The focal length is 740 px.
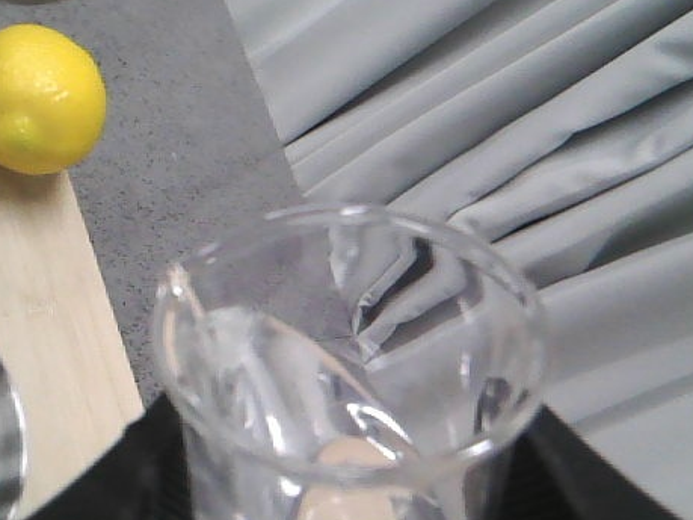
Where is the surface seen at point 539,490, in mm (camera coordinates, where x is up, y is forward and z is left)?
(-28, 91, -23)

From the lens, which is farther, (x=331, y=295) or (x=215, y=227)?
(x=215, y=227)

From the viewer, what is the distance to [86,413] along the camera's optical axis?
1.145 ft

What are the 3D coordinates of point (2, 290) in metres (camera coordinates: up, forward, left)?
(-0.014, 0.336, 0.154)

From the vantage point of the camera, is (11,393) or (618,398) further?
(618,398)

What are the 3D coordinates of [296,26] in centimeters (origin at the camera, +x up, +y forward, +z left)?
(23.8, 74.7, 5.1)

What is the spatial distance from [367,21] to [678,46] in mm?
279

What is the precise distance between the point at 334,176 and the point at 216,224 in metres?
0.18

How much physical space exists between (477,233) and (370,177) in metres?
0.12

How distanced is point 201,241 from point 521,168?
0.28 meters

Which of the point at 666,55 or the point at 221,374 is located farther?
the point at 666,55

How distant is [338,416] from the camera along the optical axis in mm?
134

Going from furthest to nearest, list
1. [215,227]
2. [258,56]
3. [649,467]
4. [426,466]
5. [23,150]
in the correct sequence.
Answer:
[258,56] → [649,467] → [215,227] → [23,150] → [426,466]

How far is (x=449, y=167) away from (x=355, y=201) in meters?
0.10

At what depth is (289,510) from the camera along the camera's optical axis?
92 mm

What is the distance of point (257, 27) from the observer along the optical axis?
769mm

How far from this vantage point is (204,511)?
0.10 metres

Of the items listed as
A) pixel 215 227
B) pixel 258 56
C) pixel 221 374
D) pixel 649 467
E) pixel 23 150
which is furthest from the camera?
pixel 258 56

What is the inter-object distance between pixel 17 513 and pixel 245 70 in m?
0.67

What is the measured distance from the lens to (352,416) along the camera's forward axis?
0.14 m

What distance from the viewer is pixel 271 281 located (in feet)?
0.38

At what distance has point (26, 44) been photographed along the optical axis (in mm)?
332

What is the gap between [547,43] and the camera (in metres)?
0.62
